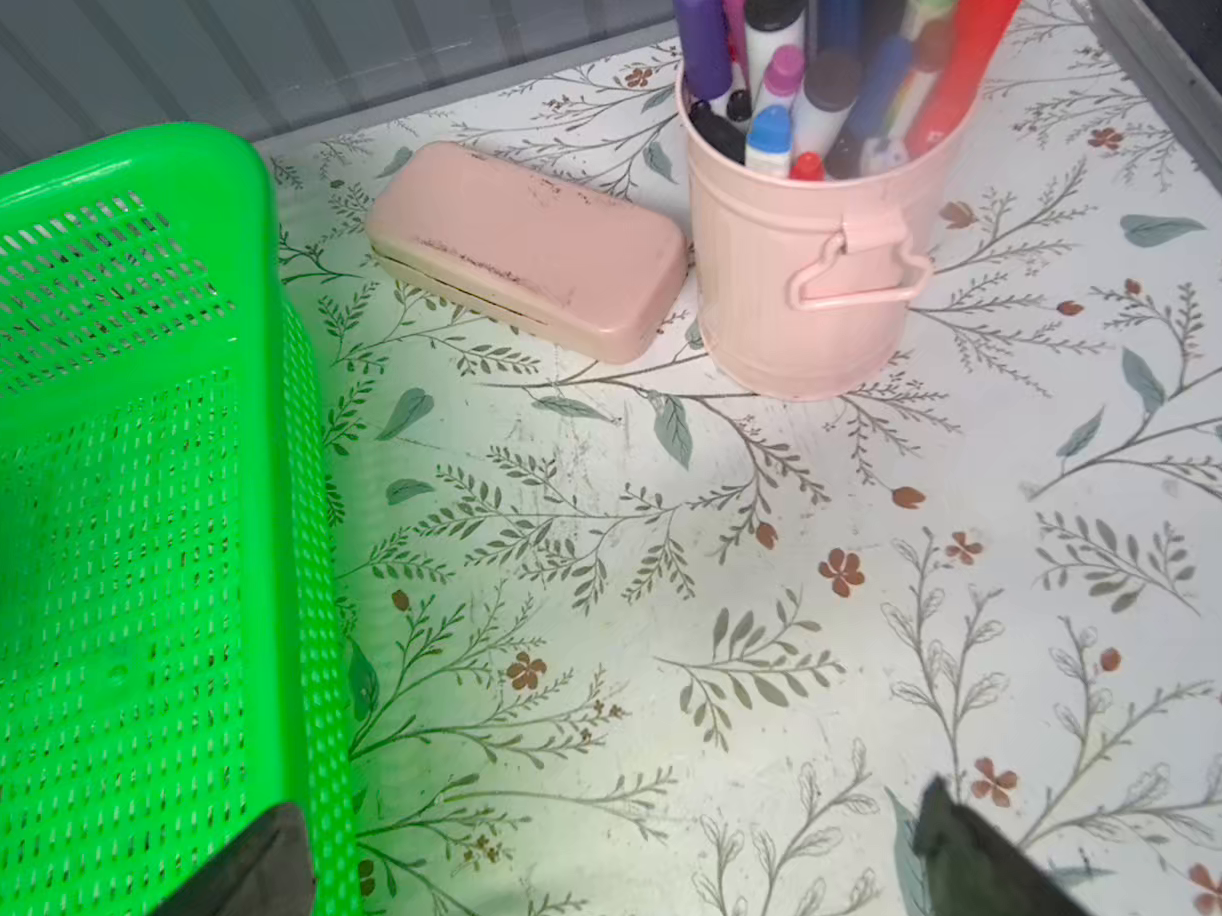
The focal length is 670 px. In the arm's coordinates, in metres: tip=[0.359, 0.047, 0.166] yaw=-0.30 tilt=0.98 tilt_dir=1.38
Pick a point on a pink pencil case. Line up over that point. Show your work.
Pink pencil case: pixel (526, 247)
Going straight down, the gripper lands at: (705, 854)
Gap right in the picture ≈ -0.070 m
Gap up in the picture ≈ 0.235 m
Picture right, in the arm's axes = (cos(yaw), sin(yaw)) = (cos(-0.30), sin(-0.30)) = (0.955, -0.296)
Picture up, in the arm's axes = (-sin(yaw), cos(yaw)) = (0.296, 0.955)
Move = gap right * picture right + gap up * picture up = -0.070 * (0.955, -0.296) + 0.235 * (0.296, 0.955) = (0.003, 0.245) m
Goal = tip + move = (0.359, 0.047) + (0.003, 0.245) = (0.362, 0.292) m
Distance to move = sqrt(0.003^2 + 0.245^2) = 0.245 m
Lined up before the move (within 0.02 m)? 0.245 >= 0.02, so no
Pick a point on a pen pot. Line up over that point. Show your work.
Pen pot: pixel (812, 263)
Going straight down, the gripper lands at: (705, 854)
Gap right in the picture ≈ 0.049 m
Gap up in the picture ≈ 0.159 m
Picture right, in the arm's axes = (cos(yaw), sin(yaw)) = (cos(-0.30), sin(-0.30)) = (0.955, -0.296)
Picture up, in the arm's axes = (-sin(yaw), cos(yaw)) = (0.296, 0.955)
Move = gap right * picture right + gap up * picture up = 0.049 * (0.955, -0.296) + 0.159 * (0.296, 0.955) = (0.094, 0.137) m
Goal = tip + move = (0.359, 0.047) + (0.094, 0.137) = (0.453, 0.184) m
Distance to move = sqrt(0.094^2 + 0.137^2) = 0.166 m
Lined up before the move (within 0.02 m)? 0.166 >= 0.02, so no
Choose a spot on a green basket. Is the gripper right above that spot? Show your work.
Green basket: pixel (19, 601)
Going straight down, the gripper lands at: (705, 854)
Gap right in the picture ≈ -0.314 m
Gap up in the picture ≈ 0.094 m
Picture right, in the arm's axes = (cos(yaw), sin(yaw)) = (cos(-0.30), sin(-0.30)) = (0.955, -0.296)
Picture up, in the arm's axes = (-sin(yaw), cos(yaw)) = (0.296, 0.955)
Move = gap right * picture right + gap up * picture up = -0.314 * (0.955, -0.296) + 0.094 * (0.296, 0.955) = (-0.272, 0.183) m
Goal = tip + move = (0.359, 0.047) + (-0.272, 0.183) = (0.087, 0.230) m
Distance to move = sqrt((-0.272)^2 + 0.183^2) = 0.328 m
Lined up (within 0.02 m)? 0.328 >= 0.02, so no
